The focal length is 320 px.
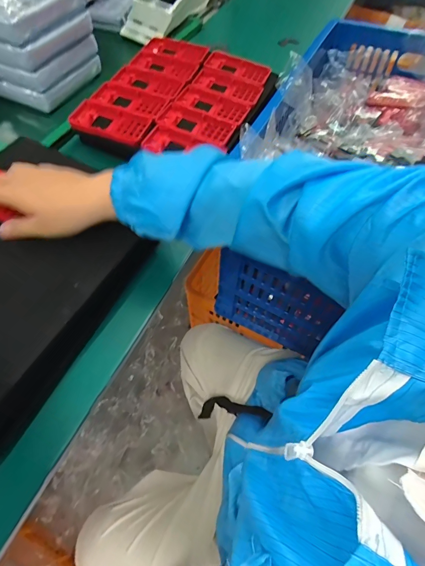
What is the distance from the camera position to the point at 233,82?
1.990ft

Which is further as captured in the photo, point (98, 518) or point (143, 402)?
point (143, 402)

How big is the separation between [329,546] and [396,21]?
271.2 centimetres

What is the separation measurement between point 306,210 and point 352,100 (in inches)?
23.05

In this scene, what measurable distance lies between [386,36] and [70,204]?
2.963 ft

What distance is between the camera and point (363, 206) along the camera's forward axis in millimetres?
254

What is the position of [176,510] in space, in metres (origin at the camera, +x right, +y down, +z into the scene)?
(-0.056, 0.359, 0.510)

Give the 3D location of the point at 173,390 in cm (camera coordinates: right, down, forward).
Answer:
(-12.8, 35.6, 107.1)

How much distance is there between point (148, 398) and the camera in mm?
1038

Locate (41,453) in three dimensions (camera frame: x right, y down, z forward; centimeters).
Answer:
(-19.1, 19.1, 36.0)

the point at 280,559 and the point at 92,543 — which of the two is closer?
the point at 280,559

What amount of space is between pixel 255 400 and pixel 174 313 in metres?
0.740

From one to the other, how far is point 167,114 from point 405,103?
1.793 ft

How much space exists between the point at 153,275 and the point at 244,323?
0.338 metres

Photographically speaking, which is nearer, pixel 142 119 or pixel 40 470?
pixel 40 470

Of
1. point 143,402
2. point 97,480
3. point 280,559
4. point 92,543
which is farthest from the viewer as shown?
point 143,402

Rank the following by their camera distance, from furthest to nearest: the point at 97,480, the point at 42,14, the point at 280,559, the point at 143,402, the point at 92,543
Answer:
the point at 143,402
the point at 97,480
the point at 92,543
the point at 42,14
the point at 280,559

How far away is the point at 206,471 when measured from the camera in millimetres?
518

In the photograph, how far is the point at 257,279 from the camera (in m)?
0.606

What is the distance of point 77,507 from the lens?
0.846 m

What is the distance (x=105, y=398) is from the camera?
1021 mm

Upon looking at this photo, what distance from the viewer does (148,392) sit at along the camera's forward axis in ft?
3.426

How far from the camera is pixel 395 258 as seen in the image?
23.2 centimetres
